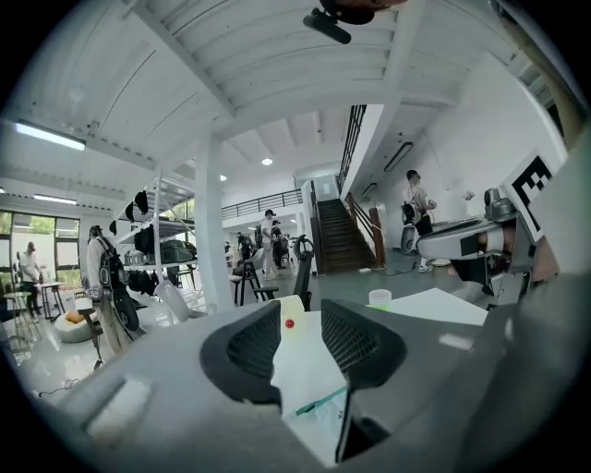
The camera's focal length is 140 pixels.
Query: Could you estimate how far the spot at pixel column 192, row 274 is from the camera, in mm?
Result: about 2845 mm
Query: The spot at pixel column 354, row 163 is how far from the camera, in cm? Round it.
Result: about 319 cm
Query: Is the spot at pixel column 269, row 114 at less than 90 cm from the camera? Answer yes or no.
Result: no
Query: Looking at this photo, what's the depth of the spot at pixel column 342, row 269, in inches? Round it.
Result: about 120 in
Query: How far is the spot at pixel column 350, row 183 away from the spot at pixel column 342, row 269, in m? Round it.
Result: about 2.68 m
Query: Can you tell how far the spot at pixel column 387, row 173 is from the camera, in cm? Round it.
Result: about 363 cm
